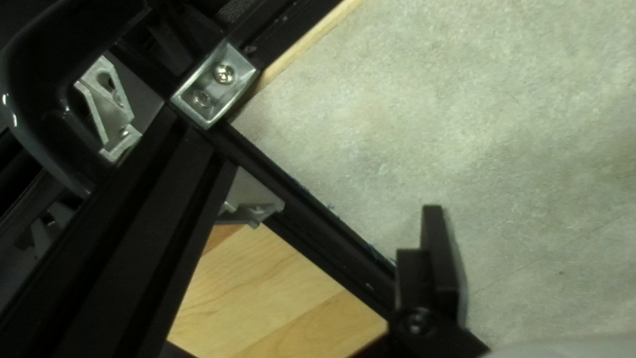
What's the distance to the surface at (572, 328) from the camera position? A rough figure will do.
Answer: Its depth is about 32 cm.
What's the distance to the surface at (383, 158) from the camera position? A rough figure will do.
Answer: Its depth is about 26 cm.
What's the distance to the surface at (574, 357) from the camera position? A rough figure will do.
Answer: Its depth is about 7 cm.
